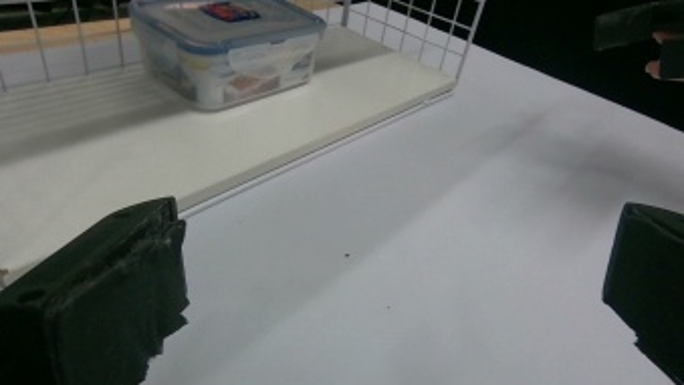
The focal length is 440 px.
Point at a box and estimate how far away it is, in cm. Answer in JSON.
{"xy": [229, 41], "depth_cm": 27.6}
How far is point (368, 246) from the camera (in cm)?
25.1
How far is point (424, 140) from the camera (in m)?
0.362
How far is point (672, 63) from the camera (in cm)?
24.5
